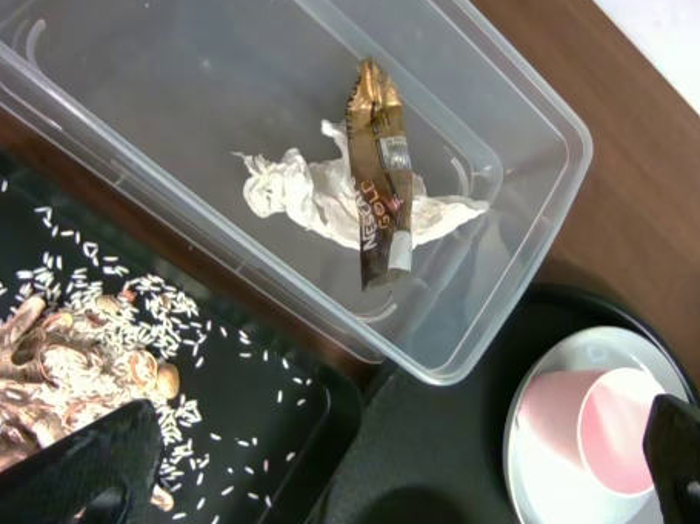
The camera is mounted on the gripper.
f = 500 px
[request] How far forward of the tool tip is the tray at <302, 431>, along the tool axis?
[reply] ~16.2 centimetres
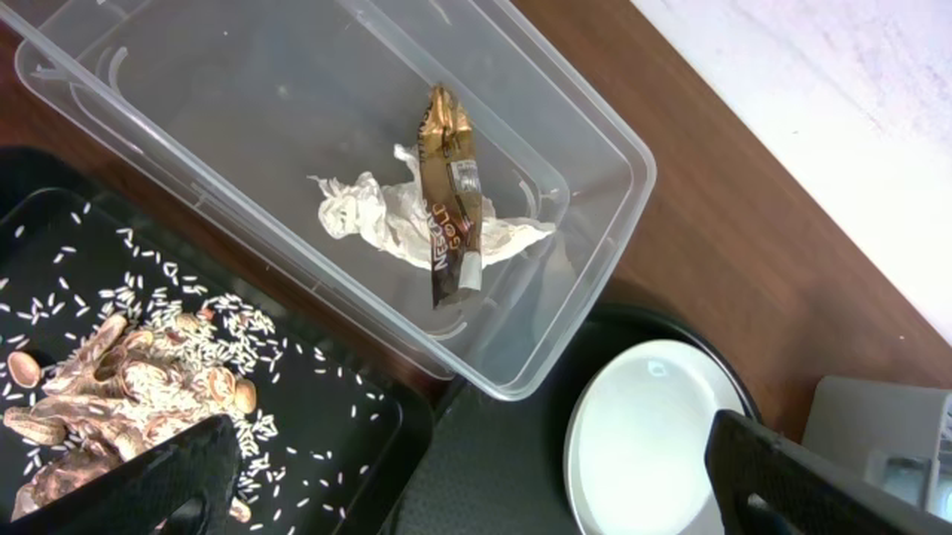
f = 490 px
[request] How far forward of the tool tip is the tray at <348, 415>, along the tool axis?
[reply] ~16.6 centimetres
